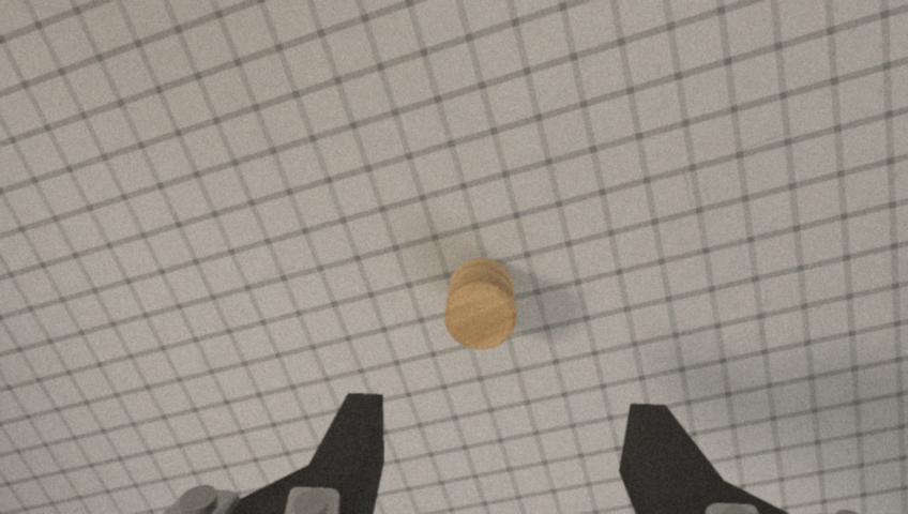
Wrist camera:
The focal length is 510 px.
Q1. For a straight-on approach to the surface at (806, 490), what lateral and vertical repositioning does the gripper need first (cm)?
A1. 12.8 cm to the right; 8.9 cm down

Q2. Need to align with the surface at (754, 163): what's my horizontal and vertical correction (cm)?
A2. 8.5 cm to the right; 3.9 cm up

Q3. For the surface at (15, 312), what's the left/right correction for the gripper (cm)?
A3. 18.3 cm to the left

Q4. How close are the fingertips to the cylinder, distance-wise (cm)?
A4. 6.1 cm

